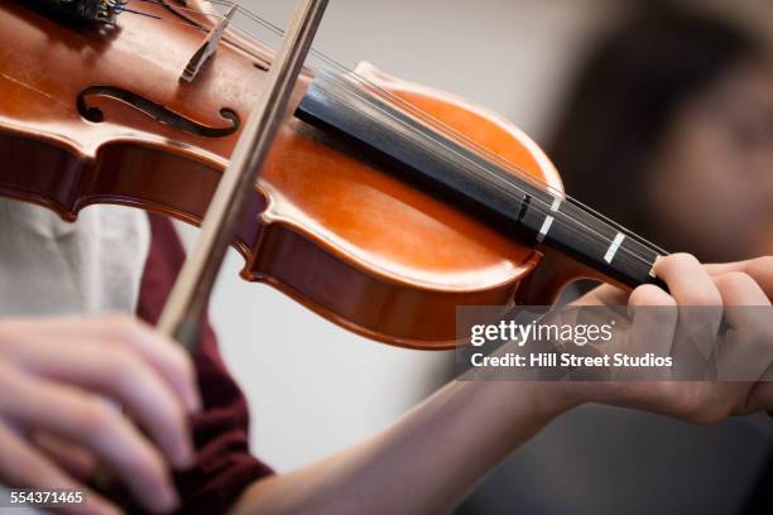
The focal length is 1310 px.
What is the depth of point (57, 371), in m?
0.358
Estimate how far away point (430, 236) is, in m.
0.568
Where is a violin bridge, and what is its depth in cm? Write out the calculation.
Position in the image: (207, 47)
Edges: (185, 80), (236, 4)
Span in pixels = √((236 - 185)² + (80 - 4)²) = 92 px
True span ≈ 4.3 cm
Distance from the camera = focal length × true span / span in pixels = 1310 × 4.3 / 92 = 61.2 cm
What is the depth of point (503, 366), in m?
0.580
